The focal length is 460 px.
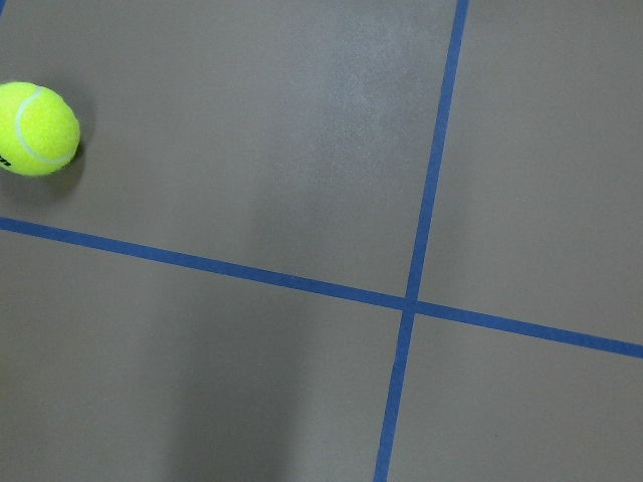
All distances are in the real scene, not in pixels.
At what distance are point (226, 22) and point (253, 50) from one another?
0.118 feet

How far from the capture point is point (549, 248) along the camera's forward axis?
37.8cm

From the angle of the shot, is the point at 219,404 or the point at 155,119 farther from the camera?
the point at 155,119

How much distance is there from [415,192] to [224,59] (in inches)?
7.86

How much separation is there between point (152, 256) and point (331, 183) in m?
0.157

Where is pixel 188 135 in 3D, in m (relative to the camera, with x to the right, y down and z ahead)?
(-0.112, -0.088, 0.389)

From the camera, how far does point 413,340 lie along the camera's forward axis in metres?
0.366

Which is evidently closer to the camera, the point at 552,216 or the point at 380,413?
the point at 380,413

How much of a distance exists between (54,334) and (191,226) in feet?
0.442

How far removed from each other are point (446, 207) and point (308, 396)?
187 millimetres

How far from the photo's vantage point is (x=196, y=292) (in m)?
0.369

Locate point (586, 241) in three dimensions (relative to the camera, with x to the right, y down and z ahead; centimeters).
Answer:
(21.7, 0.2, 38.0)

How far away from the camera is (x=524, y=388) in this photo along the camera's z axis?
36.1 centimetres

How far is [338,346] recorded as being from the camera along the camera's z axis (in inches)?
14.34

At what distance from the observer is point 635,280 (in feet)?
1.231

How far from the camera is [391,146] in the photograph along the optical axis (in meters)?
0.390

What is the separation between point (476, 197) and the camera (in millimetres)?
384

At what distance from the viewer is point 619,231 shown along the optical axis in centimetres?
38.1

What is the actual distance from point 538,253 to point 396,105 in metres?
0.170

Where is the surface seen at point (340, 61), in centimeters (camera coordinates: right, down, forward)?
(1.6, -15.4, 40.1)

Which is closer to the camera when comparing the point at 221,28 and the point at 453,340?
the point at 453,340
